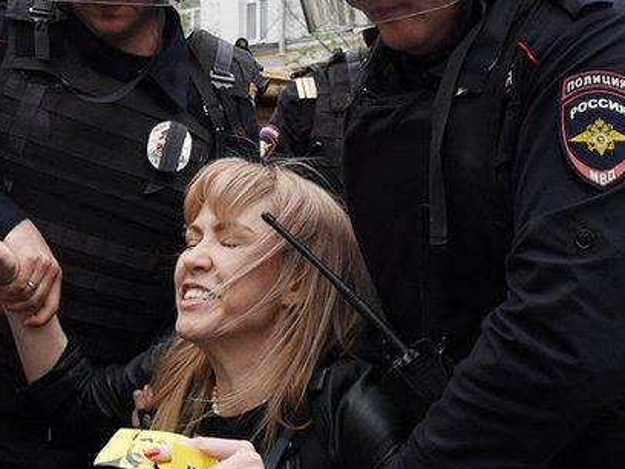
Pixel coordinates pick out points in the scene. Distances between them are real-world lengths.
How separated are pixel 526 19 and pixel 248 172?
0.85m

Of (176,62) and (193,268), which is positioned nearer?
(193,268)

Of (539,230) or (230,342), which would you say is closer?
(539,230)

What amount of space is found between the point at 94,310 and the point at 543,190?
1552 millimetres

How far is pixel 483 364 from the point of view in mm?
1771

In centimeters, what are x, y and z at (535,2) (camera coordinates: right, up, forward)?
(33, 34, 196)

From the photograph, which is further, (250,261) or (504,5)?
(250,261)

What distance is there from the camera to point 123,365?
10.3 feet

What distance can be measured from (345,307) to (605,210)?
2.98 ft

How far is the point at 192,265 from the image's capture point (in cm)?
259

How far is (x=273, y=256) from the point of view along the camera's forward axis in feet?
8.46

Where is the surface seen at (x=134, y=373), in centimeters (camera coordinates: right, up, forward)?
(-39, -30, 302)

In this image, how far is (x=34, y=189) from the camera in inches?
122

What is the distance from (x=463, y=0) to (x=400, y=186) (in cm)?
32

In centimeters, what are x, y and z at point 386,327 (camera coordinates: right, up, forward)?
(11, -14, 207)

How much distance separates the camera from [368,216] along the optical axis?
2.18m

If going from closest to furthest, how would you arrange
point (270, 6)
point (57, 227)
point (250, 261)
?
point (250, 261)
point (57, 227)
point (270, 6)

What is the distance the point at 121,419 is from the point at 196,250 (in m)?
0.57

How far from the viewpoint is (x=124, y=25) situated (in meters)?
3.18

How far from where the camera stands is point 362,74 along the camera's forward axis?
2312mm

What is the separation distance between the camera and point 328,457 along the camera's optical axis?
222 centimetres

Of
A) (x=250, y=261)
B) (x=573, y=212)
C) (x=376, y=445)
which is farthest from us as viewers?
(x=250, y=261)

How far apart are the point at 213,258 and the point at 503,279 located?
2.41 ft
